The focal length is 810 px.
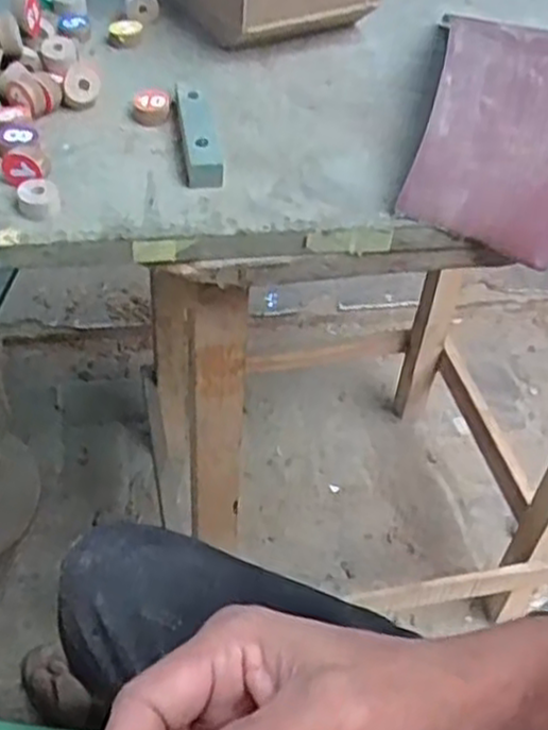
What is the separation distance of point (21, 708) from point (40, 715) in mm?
48

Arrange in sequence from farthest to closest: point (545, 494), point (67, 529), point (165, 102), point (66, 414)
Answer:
point (66, 414), point (67, 529), point (545, 494), point (165, 102)

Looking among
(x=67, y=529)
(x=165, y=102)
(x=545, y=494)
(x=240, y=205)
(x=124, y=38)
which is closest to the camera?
(x=240, y=205)

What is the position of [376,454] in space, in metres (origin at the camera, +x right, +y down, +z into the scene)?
(0.169, 0.149, 1.351)

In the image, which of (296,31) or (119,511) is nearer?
(296,31)

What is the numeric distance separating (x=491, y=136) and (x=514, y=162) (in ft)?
0.07

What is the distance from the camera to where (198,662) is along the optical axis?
25.0 centimetres

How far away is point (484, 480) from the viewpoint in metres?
1.30

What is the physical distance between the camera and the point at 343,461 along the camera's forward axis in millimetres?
1337

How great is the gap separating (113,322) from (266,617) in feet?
4.09

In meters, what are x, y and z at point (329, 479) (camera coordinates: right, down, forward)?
(0.089, 0.185, 1.305)

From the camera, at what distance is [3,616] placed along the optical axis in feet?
3.58

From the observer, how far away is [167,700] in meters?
0.24

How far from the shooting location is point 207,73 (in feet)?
1.94

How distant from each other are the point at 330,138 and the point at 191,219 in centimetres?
12.9

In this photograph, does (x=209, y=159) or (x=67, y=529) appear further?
(x=67, y=529)

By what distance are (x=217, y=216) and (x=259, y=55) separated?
0.21 metres

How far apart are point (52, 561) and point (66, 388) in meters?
0.35

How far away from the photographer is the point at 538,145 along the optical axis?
51.8 cm

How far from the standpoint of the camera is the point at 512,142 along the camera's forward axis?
507mm

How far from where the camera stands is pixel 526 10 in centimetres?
78.3

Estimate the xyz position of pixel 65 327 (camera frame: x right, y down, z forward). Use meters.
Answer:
(-0.381, -0.068, 1.462)

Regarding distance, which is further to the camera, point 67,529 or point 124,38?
point 67,529
